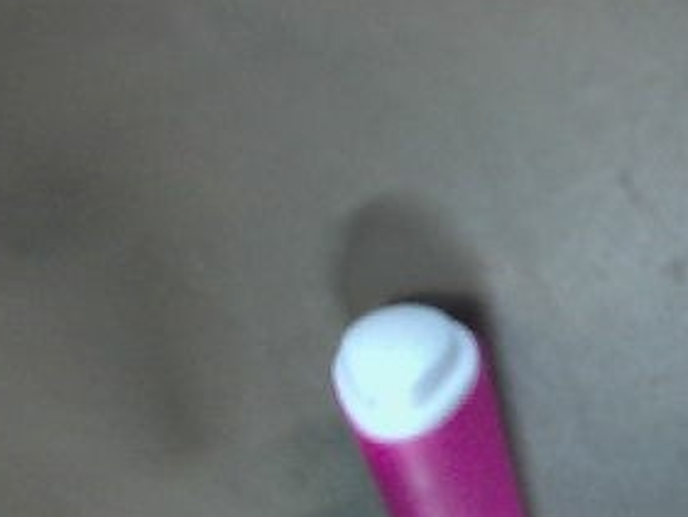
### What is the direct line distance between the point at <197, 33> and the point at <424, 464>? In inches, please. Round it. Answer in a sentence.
The segment joining the point at <197, 33> and the point at <424, 464> has a length of 2 in.

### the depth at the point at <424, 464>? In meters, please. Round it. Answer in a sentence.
From the lens, the point at <424, 464> is about 0.12 m away.

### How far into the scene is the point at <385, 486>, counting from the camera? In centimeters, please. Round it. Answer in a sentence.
Seen from the camera, the point at <385, 486> lies at a depth of 12 cm.

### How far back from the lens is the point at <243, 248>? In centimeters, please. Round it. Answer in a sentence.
The distance between the lens and the point at <243, 248> is 12 cm.

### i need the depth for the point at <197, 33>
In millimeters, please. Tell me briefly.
The depth of the point at <197, 33> is 100 mm.

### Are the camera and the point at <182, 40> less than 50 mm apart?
no

